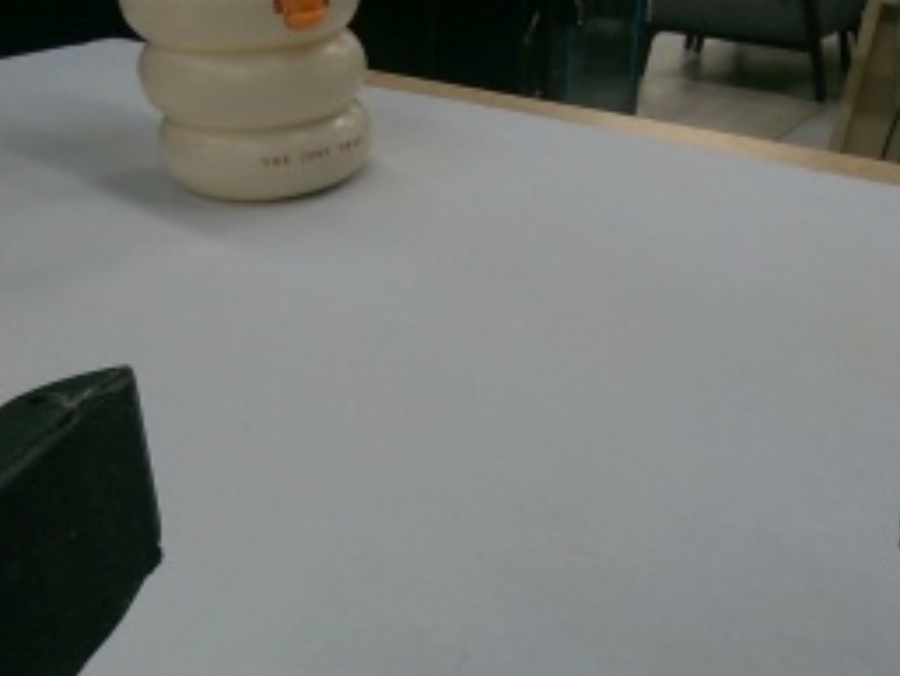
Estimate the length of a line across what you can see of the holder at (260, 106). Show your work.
Actual span ~ 9.5 cm
Opposite edges: (145, 94), (358, 94)
Span in pixels = 358 - 145 = 213 px
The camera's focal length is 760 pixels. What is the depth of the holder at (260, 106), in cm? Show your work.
Distance from the camera = focal length * actual span / span in pixels = 760 * 9.5 / 213 = 33.9 cm
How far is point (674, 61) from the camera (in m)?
3.62
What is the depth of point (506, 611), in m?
0.17
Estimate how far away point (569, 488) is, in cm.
19.8
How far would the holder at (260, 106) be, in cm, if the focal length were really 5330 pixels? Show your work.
Distance from the camera = focal length * actual span / span in pixels = 5330 * 9.5 / 213 = 237.7 cm
